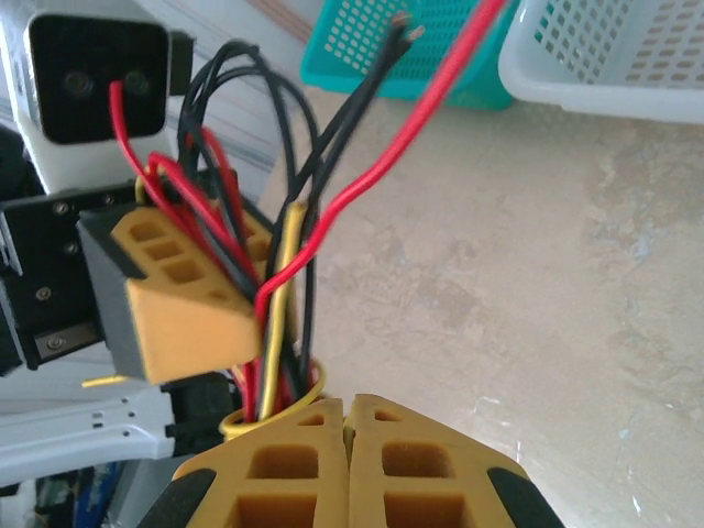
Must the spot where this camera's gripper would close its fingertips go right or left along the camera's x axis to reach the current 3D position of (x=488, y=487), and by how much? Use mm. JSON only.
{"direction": "right", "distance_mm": 19}

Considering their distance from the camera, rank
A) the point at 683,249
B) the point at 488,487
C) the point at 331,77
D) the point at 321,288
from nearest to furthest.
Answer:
the point at 488,487, the point at 683,249, the point at 331,77, the point at 321,288

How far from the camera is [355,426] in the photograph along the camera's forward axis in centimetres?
7.7

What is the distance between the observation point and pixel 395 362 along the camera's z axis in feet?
1.476

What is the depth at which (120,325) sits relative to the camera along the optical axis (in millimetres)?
137

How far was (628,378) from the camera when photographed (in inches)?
12.00

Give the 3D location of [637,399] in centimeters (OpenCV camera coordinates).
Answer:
(20.0, 9.6, 29.9)

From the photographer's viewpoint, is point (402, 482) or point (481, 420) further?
point (481, 420)

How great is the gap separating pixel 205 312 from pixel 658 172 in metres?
0.345

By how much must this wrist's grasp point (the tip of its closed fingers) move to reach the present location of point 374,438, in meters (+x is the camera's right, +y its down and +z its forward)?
(0.004, -0.004, -0.021)

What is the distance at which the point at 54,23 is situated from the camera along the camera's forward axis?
120 millimetres

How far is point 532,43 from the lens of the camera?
313mm

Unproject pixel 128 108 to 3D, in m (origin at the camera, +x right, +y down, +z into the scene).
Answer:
(-0.077, -0.053, 0.149)

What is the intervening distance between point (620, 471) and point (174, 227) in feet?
1.077

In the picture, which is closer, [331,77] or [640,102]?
[640,102]

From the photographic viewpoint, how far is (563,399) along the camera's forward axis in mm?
331

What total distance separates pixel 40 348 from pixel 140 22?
0.400 ft

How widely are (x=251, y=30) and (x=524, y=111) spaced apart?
1.546ft

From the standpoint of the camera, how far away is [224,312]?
12.2 cm

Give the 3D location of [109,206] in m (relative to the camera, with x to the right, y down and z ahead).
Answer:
(-0.087, -0.020, 0.157)

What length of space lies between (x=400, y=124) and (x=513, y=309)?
265 millimetres

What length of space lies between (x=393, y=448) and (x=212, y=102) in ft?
2.320

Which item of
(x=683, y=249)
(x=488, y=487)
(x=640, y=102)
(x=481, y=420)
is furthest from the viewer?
(x=481, y=420)

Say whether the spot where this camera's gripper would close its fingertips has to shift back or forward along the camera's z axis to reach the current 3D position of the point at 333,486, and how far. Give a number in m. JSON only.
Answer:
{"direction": "back", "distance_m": 0.034}

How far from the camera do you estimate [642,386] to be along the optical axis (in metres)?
0.298

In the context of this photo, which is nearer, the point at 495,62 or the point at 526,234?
the point at 495,62

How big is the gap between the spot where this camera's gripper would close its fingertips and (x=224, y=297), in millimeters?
56
